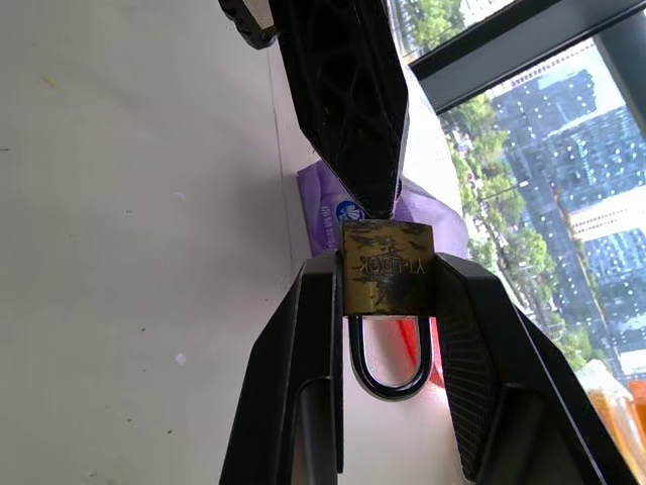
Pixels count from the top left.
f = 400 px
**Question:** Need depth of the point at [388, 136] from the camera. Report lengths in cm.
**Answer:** 10.1

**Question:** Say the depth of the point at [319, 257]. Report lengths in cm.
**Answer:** 9.6

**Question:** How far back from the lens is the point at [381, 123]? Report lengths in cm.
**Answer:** 10.1

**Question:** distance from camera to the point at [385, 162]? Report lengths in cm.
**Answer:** 10.4

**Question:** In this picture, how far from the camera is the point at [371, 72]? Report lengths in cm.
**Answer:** 9.3

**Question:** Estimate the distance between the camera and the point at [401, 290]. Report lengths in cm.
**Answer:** 9.6

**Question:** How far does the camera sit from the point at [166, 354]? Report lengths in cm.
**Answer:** 17.0

